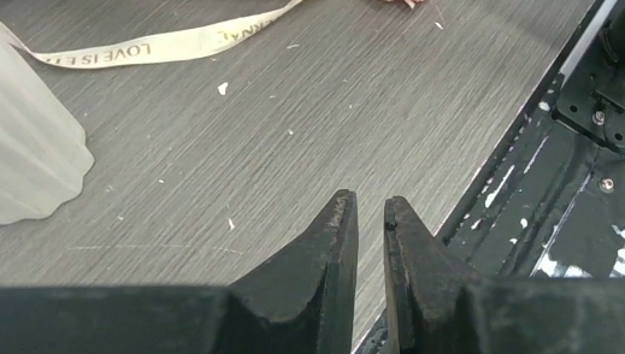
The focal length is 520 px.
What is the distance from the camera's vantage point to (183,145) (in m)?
0.380

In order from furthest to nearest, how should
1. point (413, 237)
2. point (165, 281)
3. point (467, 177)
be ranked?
point (467, 177) → point (165, 281) → point (413, 237)

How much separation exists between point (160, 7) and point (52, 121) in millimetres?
152

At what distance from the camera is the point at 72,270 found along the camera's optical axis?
347 millimetres

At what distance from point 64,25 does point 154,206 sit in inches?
6.71

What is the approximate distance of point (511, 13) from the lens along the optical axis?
429 mm

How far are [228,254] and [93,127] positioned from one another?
0.136m

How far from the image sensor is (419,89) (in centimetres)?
39.8

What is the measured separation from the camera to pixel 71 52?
1.338 ft

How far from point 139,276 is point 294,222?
0.335 ft

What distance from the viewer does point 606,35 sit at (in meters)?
0.396

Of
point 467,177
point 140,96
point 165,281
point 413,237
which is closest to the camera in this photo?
point 413,237

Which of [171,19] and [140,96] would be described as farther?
[171,19]

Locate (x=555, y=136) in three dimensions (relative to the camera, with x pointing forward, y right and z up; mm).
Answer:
(383, 189, 31)

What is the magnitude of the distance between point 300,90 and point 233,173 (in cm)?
8.2

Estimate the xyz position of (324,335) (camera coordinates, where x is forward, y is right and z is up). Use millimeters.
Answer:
(80, 2, -24)

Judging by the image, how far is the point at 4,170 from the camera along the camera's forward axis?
299 millimetres

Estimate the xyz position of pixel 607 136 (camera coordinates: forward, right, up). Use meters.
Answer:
(0.368, 0.223, 0.030)

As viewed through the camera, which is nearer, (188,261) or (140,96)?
(188,261)

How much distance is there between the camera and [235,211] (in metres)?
0.361

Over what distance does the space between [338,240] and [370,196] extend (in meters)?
0.259

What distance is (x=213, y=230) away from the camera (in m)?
0.357
